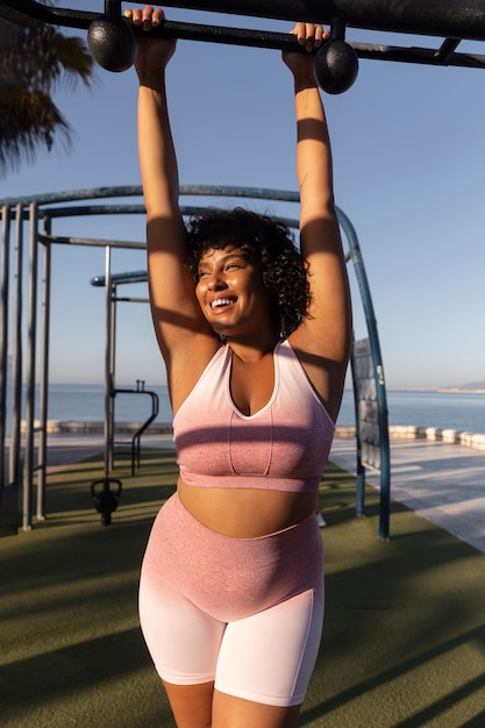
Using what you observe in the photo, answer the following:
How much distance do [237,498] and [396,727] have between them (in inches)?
56.9

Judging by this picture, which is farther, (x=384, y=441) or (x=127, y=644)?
(x=384, y=441)

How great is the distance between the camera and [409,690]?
2.28 m

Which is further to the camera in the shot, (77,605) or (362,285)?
(362,285)

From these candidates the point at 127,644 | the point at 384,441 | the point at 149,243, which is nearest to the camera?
the point at 149,243

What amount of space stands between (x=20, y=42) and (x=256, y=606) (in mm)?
8618

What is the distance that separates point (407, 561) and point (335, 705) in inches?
74.9

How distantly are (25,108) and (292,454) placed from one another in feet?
29.7

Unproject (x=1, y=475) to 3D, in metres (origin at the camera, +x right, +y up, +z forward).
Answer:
(-1.63, -0.75, 4.20)

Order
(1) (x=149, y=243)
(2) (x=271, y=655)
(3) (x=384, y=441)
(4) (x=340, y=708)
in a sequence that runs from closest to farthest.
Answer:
1. (2) (x=271, y=655)
2. (1) (x=149, y=243)
3. (4) (x=340, y=708)
4. (3) (x=384, y=441)

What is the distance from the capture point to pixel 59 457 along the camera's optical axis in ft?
29.4

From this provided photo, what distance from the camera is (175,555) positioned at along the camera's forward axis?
111cm

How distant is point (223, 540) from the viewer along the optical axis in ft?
3.53

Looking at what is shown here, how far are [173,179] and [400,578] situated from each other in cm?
300

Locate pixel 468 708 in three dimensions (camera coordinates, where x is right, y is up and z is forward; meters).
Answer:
(0.78, -1.20, 2.15)

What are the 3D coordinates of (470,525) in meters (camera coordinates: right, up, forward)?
(1.80, -1.27, 4.89)

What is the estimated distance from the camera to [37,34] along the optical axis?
7.86 metres

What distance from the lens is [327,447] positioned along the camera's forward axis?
1121mm

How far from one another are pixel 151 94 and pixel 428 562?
3.45 m

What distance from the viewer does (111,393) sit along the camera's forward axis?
18.8ft

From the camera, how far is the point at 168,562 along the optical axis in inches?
44.1

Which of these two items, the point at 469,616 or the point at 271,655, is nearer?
the point at 271,655

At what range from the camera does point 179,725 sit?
1128mm
